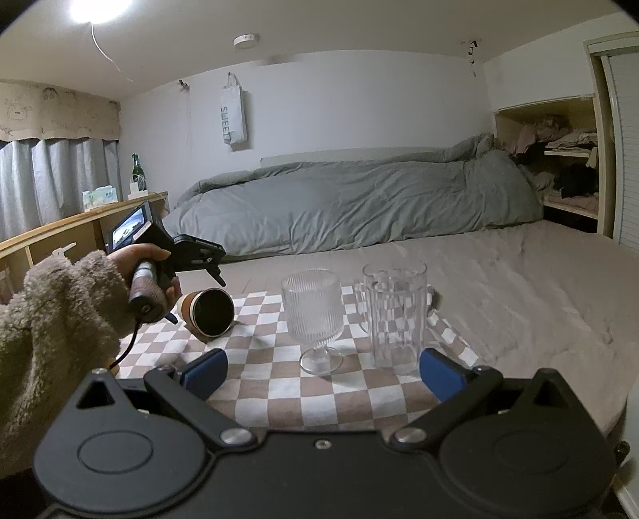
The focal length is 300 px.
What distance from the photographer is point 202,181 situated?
1.378 meters

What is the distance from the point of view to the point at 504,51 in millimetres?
1063

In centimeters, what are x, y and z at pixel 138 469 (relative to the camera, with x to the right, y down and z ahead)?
(-3.5, 3.6, 3.9)

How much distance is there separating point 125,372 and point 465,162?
5.621 feet

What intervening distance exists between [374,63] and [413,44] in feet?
0.820

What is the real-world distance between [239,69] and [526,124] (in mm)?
1651

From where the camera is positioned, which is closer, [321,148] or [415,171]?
[415,171]

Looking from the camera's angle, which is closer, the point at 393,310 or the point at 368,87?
the point at 393,310

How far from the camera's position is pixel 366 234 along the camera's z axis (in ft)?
3.946

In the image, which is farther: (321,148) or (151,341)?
(321,148)

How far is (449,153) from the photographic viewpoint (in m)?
1.441

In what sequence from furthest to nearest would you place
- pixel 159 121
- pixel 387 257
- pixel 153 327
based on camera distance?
pixel 159 121 → pixel 387 257 → pixel 153 327

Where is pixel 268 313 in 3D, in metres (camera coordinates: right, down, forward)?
(-0.108, 0.068, 0.550)

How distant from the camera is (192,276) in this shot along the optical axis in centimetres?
103.7

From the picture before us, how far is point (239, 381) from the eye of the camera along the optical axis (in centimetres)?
37.1

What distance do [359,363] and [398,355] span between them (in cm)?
5.8

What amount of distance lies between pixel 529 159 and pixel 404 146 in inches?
28.74

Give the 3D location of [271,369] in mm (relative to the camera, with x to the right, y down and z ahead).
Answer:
(-76, 127, 394)

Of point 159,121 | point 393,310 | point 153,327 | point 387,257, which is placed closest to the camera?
point 393,310

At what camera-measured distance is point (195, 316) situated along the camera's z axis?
1.560 feet

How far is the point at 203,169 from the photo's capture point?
1449 mm

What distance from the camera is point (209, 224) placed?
1169 millimetres

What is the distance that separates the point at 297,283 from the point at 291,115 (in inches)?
53.01
